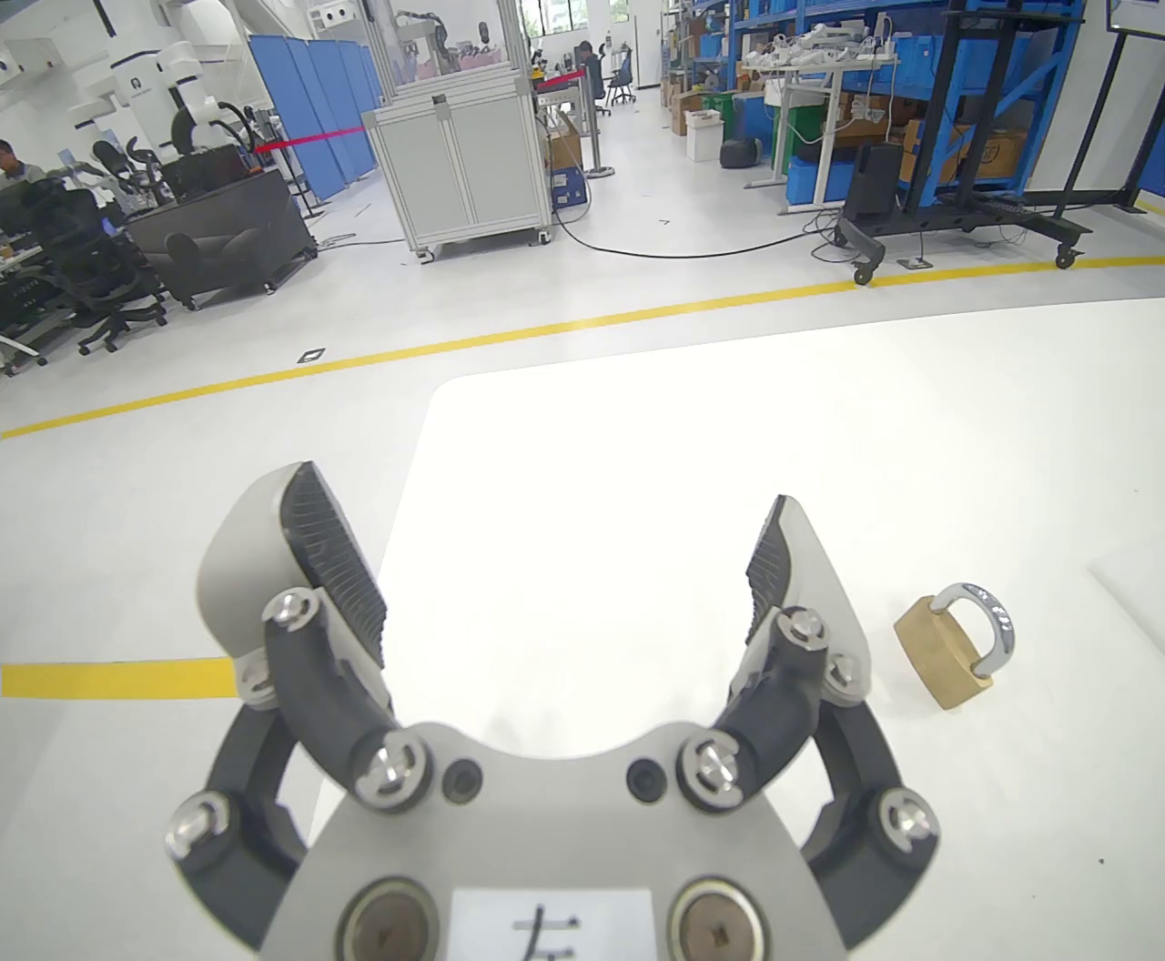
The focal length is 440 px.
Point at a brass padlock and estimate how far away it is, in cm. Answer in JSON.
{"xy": [949, 651], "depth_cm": 19.9}
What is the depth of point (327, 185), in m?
5.42
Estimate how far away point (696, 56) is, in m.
4.88
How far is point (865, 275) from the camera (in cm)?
177.3
